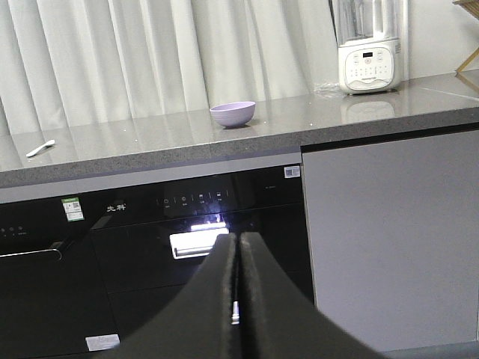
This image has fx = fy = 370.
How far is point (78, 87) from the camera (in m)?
1.525
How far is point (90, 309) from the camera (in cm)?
109.1
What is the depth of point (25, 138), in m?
1.415
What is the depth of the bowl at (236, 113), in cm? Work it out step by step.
Real size ≈ 11.2 cm
Opposite edges: (214, 118), (254, 110)
Apparent size = √((254 − 214)² + (118 − 110)²) = 41 px
Depth = focal length × real size / apparent size = 370 × 11.2 / 41 = 101.1 cm
